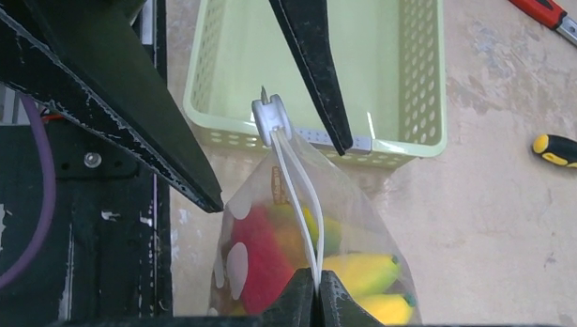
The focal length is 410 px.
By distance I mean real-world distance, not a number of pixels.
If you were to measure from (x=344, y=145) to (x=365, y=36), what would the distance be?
0.347 m

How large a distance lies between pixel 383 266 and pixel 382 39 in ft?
1.054

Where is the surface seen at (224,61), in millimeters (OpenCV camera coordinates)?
(-62, -100, 413)

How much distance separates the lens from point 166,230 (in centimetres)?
35.6

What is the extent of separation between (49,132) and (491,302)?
1.399 ft

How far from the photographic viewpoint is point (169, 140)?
0.408ft

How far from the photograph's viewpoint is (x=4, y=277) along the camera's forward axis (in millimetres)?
289

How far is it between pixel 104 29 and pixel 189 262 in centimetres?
26.2

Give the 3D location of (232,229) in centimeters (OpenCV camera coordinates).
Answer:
(-2.9, 3.5, 21.5)

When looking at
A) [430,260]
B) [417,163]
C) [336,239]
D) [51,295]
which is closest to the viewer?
[336,239]

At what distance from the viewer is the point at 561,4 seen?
1.671 ft

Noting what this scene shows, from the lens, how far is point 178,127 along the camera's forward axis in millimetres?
137

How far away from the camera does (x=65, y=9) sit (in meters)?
0.103

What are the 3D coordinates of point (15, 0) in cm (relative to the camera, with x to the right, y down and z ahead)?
(-5.5, -3.3, 8.7)

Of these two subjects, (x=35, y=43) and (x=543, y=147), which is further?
(x=543, y=147)

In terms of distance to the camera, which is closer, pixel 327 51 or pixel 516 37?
pixel 327 51

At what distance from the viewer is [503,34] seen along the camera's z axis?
478 mm

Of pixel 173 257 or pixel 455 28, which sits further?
pixel 455 28

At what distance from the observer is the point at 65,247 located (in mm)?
335

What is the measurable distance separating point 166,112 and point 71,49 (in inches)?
1.57

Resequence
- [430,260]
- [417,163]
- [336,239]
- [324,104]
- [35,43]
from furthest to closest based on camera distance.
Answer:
[417,163]
[430,260]
[336,239]
[324,104]
[35,43]

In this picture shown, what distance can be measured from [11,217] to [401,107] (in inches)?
14.05

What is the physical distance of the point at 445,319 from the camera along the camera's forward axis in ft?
1.185
